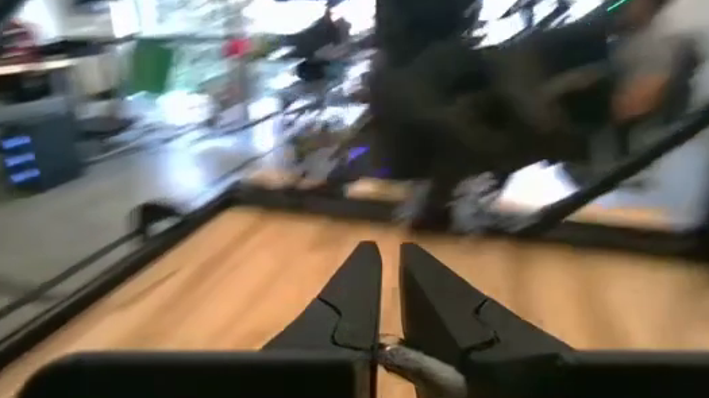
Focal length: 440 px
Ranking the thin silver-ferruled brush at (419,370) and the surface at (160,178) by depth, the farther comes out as the surface at (160,178).
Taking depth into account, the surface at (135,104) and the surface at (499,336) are 15.8 feet apart.
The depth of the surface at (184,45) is 13.3 feet.
